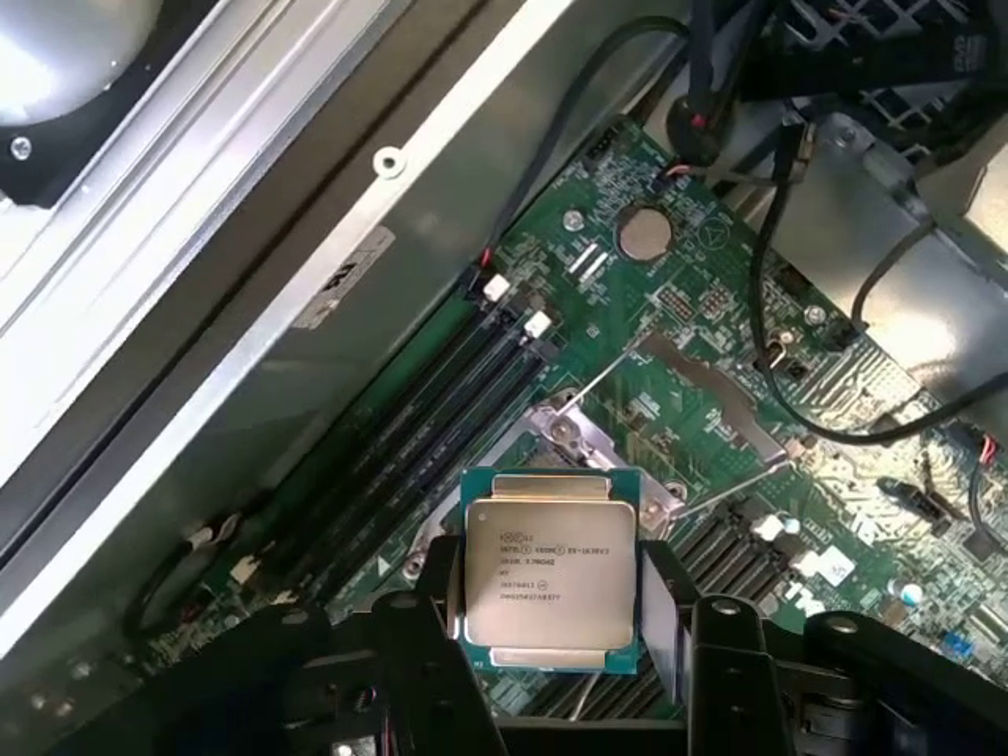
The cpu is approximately 40 mm in width.
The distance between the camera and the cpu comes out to 142 mm.
